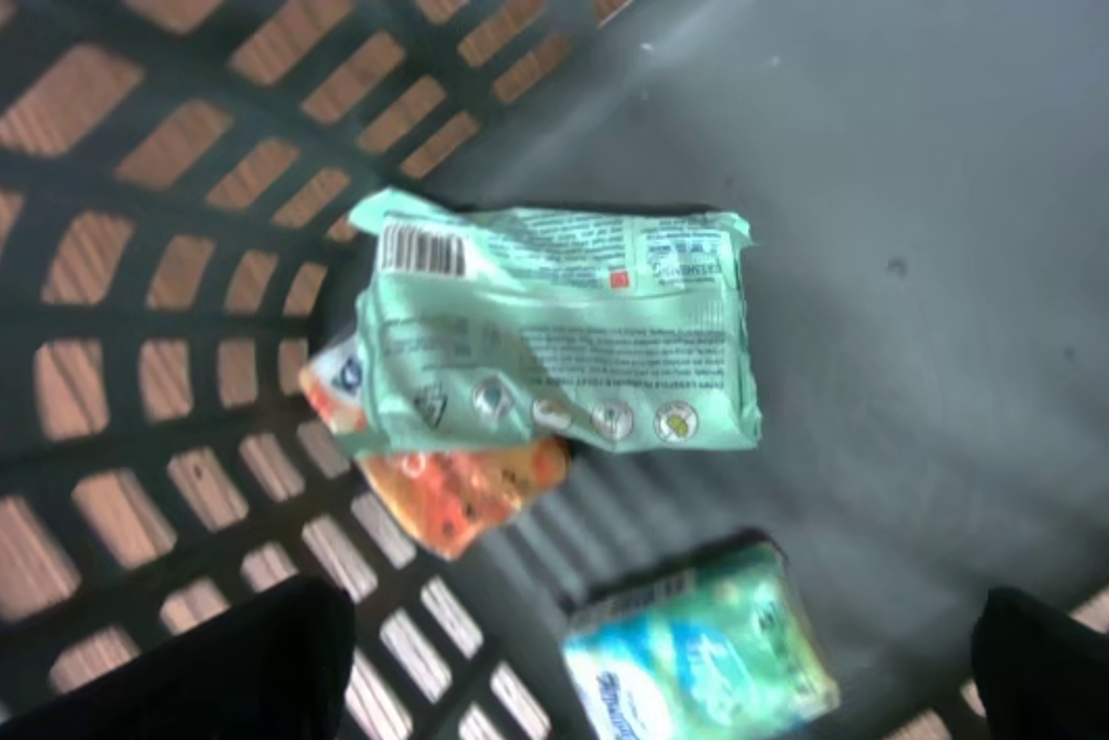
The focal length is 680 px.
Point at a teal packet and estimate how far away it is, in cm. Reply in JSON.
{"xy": [551, 319], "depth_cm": 19.5}
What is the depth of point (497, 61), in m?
0.19
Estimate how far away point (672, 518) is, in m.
0.23
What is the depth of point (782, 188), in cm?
22.1
